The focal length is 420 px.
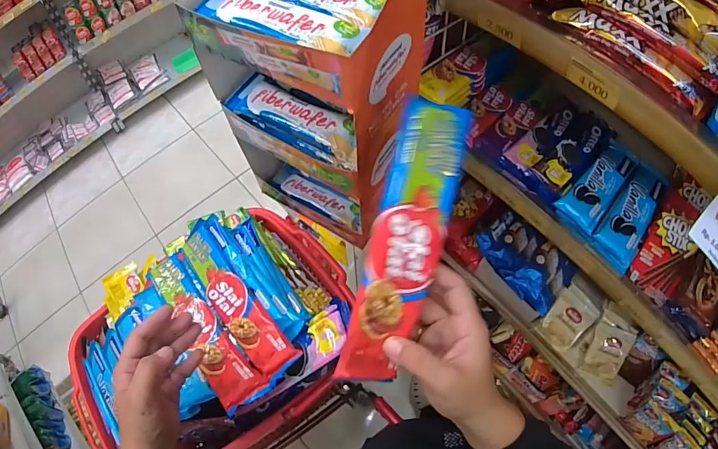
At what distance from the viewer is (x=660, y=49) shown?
0.818 ft

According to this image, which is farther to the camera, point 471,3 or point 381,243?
point 471,3

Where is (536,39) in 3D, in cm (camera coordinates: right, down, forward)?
(16.7, -16.8, 33.5)

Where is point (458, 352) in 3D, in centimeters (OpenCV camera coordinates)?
(6.8, 8.7, 27.1)

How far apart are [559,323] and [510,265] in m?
0.137

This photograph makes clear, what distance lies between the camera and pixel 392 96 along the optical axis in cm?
31.0

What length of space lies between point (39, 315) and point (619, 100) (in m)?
1.664

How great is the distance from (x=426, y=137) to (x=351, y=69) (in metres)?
0.068

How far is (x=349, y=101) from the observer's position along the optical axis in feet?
0.818

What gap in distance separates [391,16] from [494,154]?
31.9 centimetres

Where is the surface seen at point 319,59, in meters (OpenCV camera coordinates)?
(-0.021, -0.095, 0.227)

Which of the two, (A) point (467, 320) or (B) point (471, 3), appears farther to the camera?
(B) point (471, 3)

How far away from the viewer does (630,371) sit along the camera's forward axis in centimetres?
56.5

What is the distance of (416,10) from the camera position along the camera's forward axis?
260 millimetres

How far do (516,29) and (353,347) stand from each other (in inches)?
12.36

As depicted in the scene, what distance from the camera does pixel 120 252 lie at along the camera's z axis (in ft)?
4.390

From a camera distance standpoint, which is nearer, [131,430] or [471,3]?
[131,430]

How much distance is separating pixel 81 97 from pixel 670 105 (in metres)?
2.091

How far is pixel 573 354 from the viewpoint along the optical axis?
24.01 inches

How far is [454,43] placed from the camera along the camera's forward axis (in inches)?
20.20

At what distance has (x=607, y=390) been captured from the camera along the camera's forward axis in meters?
0.567
